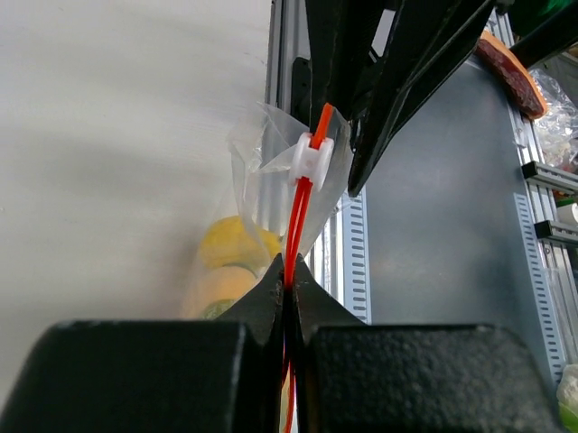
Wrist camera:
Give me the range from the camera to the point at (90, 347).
0.032 m
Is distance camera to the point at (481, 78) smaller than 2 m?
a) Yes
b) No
a
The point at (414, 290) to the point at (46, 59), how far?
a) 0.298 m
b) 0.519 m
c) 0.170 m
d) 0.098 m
b
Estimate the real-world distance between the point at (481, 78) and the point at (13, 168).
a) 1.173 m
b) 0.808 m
b
